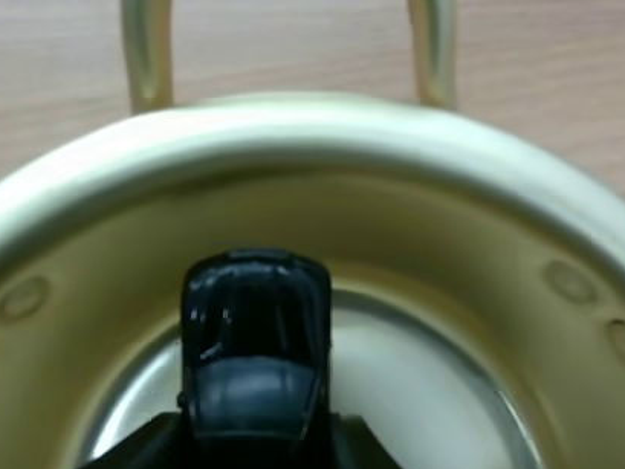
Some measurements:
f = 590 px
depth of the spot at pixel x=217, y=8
7.3 inches
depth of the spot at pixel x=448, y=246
4.7 inches
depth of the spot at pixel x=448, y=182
3.9 inches
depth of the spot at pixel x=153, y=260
4.8 inches
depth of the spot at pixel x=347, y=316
6.1 inches
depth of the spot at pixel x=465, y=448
5.8 inches
